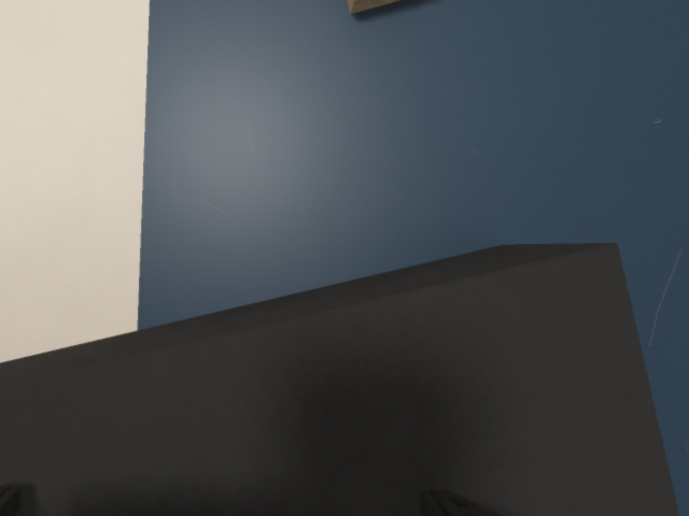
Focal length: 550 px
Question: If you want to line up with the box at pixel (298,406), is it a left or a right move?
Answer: right

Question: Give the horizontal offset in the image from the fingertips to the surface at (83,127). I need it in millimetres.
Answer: left 61 millimetres

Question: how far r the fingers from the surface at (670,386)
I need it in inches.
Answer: 7.3 inches

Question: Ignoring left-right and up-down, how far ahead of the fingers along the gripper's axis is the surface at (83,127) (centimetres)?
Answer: 8.4 centimetres

